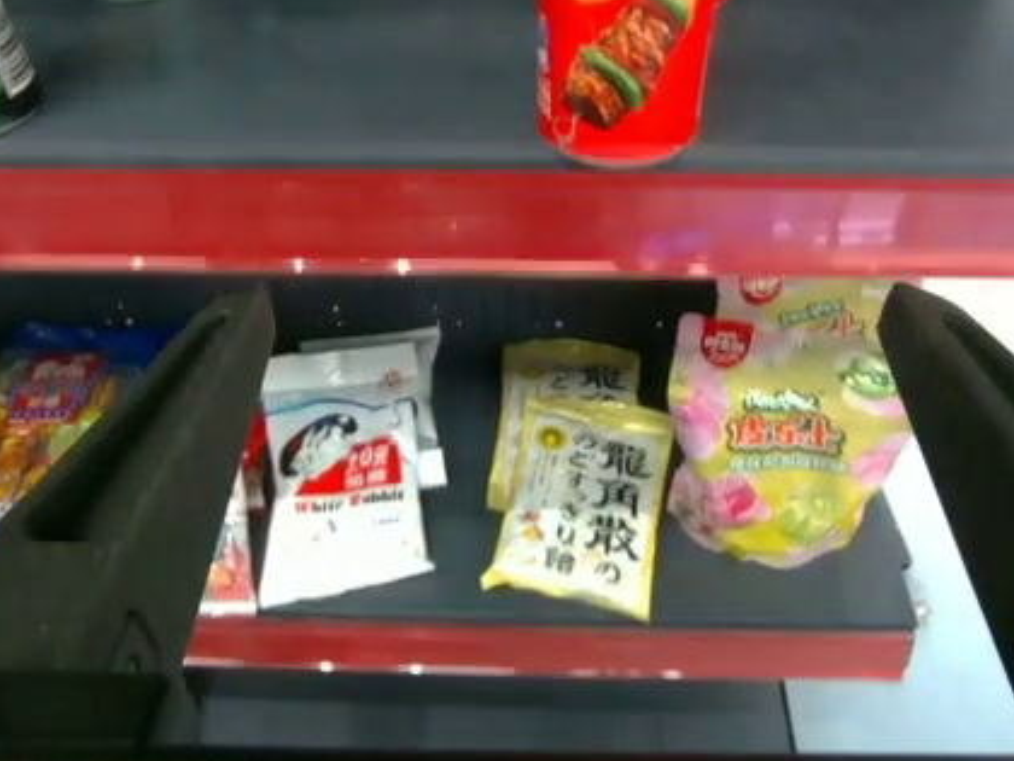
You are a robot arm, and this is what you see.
How far off is the yellow packet located at (580, 520) from whoever took this picture? (Unit: centimetres) Leave out the unit. 63.0
What's the actual width across the yellow packet located at (580, 520)? (Unit: centimetres) Leave out the unit. 11.8
